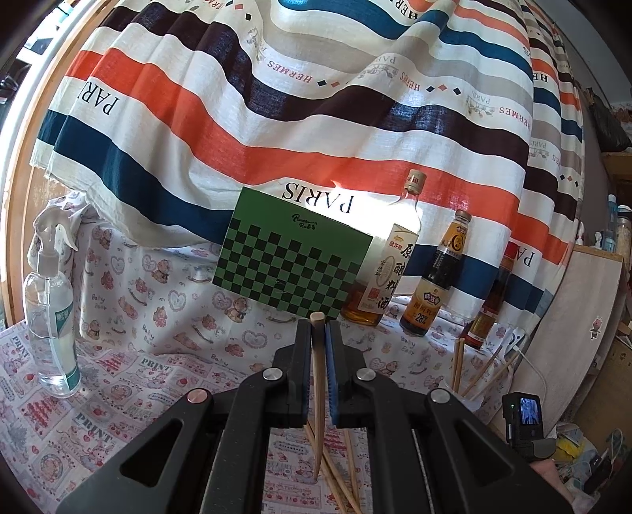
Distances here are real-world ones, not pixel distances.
distance the spot at (x=322, y=303) and the spot at (x=264, y=103)
A rough figure will do. -> approx. 351 millimetres
Order the spot at (x=163, y=183) and the spot at (x=484, y=413) by distance to the camera: which is closest? -> the spot at (x=163, y=183)
Which would the camera see as farther away: the spot at (x=322, y=303) or the spot at (x=305, y=172)? -> the spot at (x=305, y=172)
Between the spot at (x=484, y=413) and the spot at (x=163, y=183), how far is it? A rough figure will do. -> approx. 869 millimetres
Tell me the distance between the camera and the spot at (x=365, y=59). A rough figure will do. -> approx. 328 millimetres
which is deeper the spot at (x=183, y=137) or the spot at (x=264, y=103) -> the spot at (x=264, y=103)
